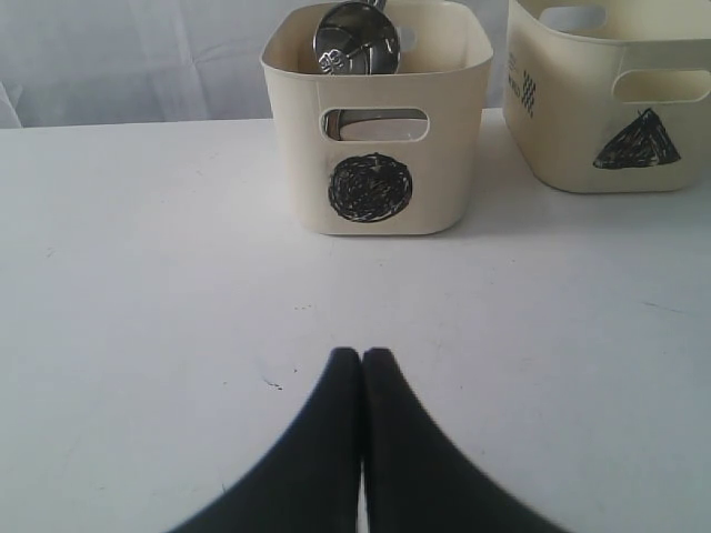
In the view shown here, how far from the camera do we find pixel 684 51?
414 mm

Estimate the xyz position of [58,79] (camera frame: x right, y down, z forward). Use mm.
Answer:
(-402, -221, 751)

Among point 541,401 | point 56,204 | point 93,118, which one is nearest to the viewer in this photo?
point 541,401

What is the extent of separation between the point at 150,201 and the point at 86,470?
0.297m

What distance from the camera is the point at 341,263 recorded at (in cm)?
44.1

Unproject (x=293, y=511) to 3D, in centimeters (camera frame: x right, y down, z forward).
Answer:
(-0.7, 3.1, 6.3)

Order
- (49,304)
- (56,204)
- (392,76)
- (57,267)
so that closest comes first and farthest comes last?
(392,76), (49,304), (57,267), (56,204)

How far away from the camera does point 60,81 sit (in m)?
0.753

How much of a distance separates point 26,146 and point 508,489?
0.657 meters

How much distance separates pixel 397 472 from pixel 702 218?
501 mm

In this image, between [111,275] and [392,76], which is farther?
[111,275]

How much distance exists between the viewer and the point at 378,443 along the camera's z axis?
0.263 feet

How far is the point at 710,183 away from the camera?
20.54 inches

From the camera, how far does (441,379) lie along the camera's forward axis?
337 mm

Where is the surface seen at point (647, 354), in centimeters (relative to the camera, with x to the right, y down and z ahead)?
(18.5, 7.1, 34.9)

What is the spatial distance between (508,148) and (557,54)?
0.500 feet

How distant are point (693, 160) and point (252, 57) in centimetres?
52.8

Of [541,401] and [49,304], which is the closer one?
[541,401]

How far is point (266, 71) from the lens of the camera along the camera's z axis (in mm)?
400

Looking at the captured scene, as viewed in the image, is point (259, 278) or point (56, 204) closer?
point (259, 278)

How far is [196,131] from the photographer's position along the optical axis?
67.7cm

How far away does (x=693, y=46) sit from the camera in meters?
0.412

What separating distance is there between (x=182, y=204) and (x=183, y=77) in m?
0.293
